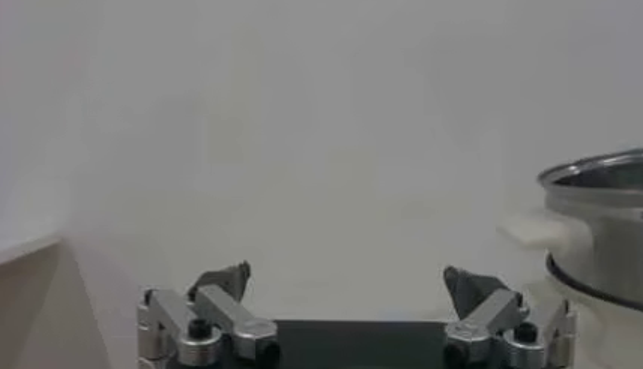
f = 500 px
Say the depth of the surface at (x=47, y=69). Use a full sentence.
The surface at (x=47, y=69) lies at roughly 75.5 cm from the camera.
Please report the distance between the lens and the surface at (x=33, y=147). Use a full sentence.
The surface at (x=33, y=147) is at a depth of 77.4 cm.
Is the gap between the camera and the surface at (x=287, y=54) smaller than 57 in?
Yep.
